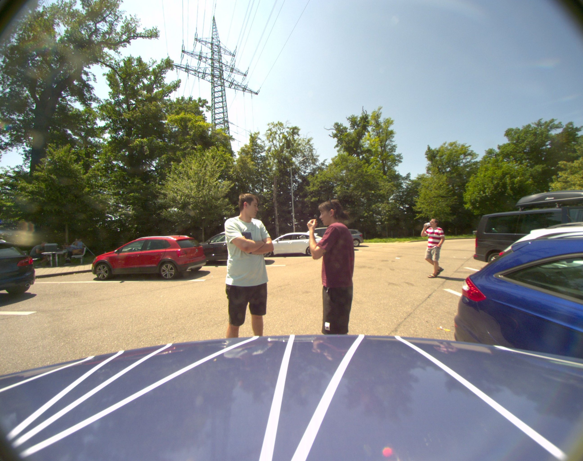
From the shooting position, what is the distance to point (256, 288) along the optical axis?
212 cm

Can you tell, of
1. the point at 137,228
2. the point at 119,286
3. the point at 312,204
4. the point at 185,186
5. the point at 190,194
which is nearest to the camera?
the point at 119,286

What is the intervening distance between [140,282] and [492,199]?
34530 mm

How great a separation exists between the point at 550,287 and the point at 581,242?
2.91 m

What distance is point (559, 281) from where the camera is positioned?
1.30 m

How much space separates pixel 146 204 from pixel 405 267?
23.3m

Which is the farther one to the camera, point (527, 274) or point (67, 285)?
point (67, 285)

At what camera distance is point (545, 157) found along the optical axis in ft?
146

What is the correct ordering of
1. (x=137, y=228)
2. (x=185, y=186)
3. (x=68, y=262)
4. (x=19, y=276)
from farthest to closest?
(x=137, y=228) > (x=185, y=186) > (x=68, y=262) > (x=19, y=276)

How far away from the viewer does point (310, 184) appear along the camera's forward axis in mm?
28113

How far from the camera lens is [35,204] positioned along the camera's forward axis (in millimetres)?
10987

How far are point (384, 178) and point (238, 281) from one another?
32.9 meters

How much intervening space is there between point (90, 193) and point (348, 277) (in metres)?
17.4

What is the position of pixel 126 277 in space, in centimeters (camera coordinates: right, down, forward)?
(-567, 154, 699)

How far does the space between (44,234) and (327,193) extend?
29819 mm

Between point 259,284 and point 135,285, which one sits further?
point 135,285

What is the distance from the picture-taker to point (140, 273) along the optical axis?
6.89 metres

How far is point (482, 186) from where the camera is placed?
25.1 meters

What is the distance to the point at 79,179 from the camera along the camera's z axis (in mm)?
12358

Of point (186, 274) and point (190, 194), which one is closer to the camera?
point (186, 274)

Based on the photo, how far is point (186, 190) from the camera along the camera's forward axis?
1533 centimetres

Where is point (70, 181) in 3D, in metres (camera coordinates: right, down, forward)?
(-12.81, -2.94, 11.80)

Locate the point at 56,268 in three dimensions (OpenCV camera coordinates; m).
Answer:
(-11.49, 1.74, 9.94)
